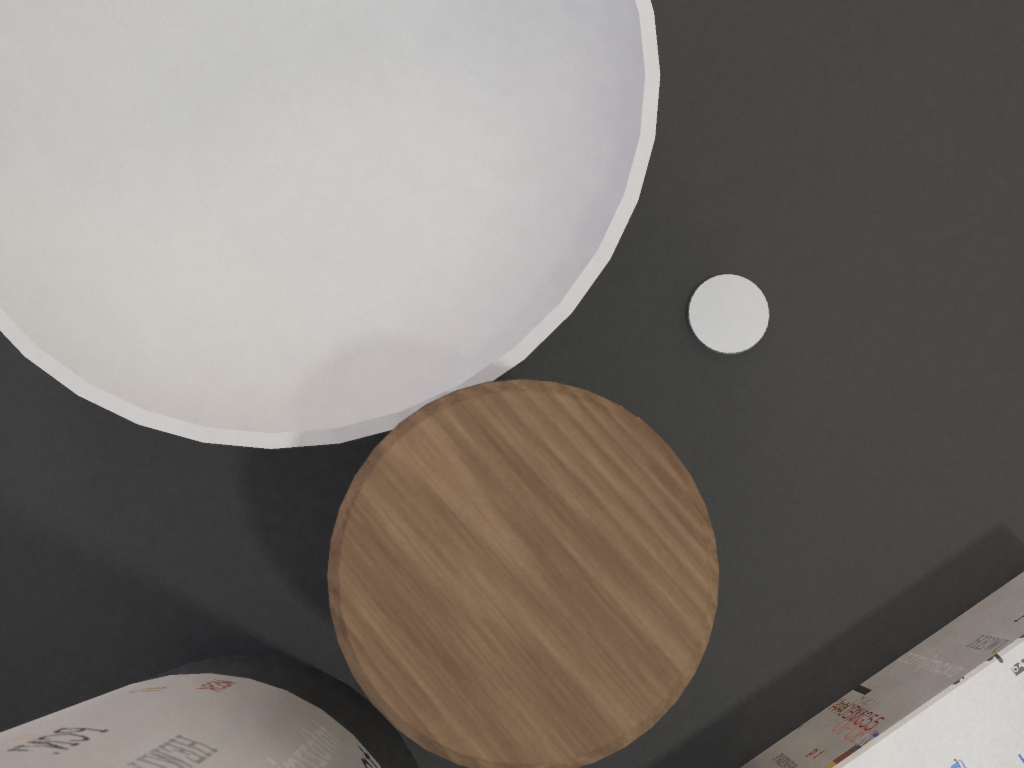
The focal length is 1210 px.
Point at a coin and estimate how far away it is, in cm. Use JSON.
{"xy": [728, 314], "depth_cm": 28.4}
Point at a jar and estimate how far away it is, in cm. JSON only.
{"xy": [523, 576], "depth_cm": 18.2}
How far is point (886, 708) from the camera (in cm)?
24.7
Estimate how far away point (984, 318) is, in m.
0.285
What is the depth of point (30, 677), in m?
0.276
